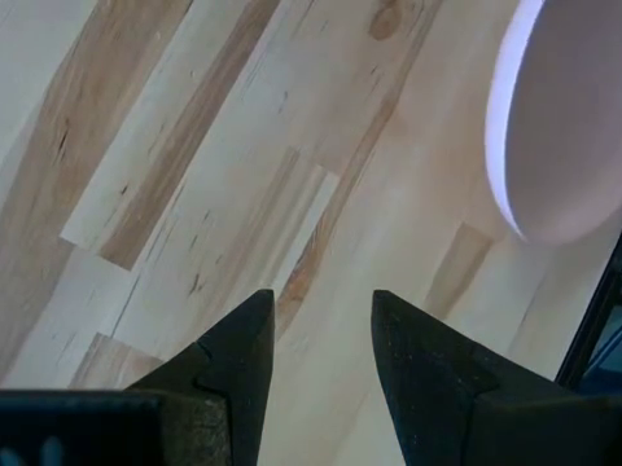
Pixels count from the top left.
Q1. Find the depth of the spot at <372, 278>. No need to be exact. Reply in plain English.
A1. In camera coordinates, the spot at <372, 278> has a depth of 29 centimetres.

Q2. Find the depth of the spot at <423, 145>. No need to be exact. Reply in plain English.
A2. In camera coordinates, the spot at <423, 145> has a depth of 29 centimetres.

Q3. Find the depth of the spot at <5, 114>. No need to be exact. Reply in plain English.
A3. In camera coordinates, the spot at <5, 114> has a depth of 22 centimetres.

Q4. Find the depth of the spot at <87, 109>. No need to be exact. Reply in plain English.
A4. In camera coordinates, the spot at <87, 109> has a depth of 23 centimetres.

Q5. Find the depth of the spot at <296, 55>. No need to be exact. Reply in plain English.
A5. In camera coordinates, the spot at <296, 55> has a depth of 27 centimetres.

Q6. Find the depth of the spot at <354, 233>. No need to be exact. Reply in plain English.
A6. In camera coordinates, the spot at <354, 233> has a depth of 28 centimetres.

